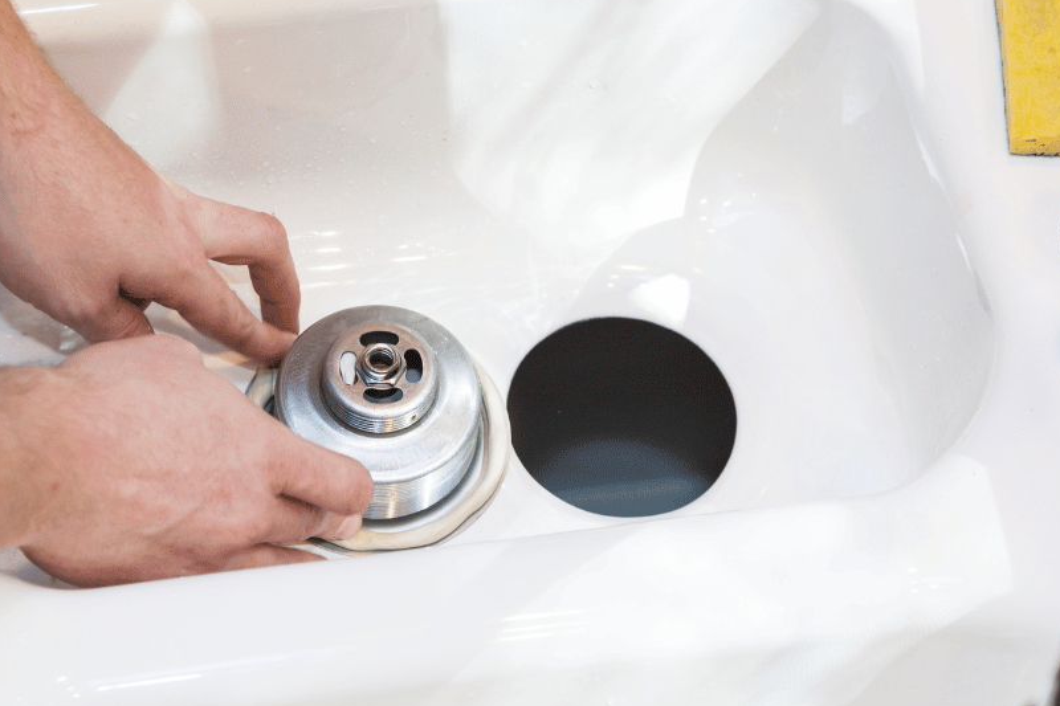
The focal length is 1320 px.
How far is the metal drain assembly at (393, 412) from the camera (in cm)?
69.7
